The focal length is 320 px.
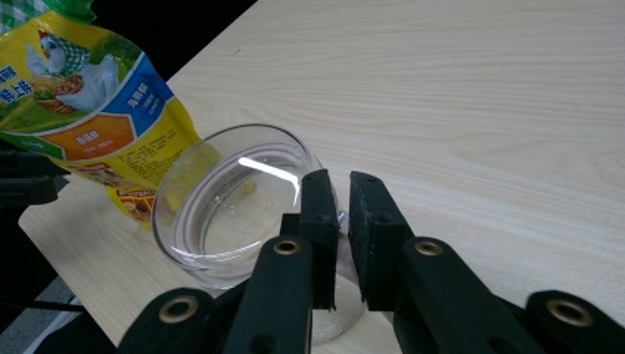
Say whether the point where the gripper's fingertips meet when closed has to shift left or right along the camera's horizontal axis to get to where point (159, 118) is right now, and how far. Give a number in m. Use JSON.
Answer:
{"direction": "left", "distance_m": 0.111}

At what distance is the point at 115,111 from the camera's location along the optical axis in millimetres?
203

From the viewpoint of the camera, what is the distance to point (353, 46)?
39.9 cm

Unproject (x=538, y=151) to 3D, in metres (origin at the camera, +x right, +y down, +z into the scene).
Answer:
(0.156, -0.018, 0.219)

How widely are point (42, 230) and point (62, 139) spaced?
0.248 meters

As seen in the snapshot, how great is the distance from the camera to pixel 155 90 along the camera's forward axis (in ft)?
0.675

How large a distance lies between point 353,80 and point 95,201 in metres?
0.335

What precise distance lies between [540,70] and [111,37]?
12.51 inches

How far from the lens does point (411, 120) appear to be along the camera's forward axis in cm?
28.1

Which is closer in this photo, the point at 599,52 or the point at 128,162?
the point at 128,162

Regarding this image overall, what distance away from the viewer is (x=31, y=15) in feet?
0.556

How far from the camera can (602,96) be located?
22.9 centimetres

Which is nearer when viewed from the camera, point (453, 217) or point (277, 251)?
point (277, 251)

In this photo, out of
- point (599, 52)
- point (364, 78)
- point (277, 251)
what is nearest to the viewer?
point (277, 251)

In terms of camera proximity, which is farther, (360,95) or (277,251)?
(360,95)

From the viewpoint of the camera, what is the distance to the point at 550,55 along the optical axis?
27.2 centimetres

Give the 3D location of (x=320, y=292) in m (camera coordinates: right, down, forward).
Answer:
(0.002, 0.029, 0.081)

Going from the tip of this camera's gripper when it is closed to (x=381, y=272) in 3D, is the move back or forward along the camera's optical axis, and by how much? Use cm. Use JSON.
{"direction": "back", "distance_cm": 3.5}

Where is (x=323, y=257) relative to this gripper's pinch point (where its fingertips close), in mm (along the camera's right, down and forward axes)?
(-6, 13, -34)

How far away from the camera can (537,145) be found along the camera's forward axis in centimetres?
22.3

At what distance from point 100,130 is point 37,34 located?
61 mm

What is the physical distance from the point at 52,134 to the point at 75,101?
0.123 feet

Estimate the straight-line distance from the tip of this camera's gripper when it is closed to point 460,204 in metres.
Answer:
0.138

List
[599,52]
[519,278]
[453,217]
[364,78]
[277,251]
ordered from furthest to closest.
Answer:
[364,78] > [599,52] > [453,217] > [519,278] > [277,251]

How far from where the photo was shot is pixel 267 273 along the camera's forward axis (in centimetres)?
6.3

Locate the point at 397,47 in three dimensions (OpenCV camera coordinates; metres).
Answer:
(0.097, -0.146, 0.362)

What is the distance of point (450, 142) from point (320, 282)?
20.8 centimetres
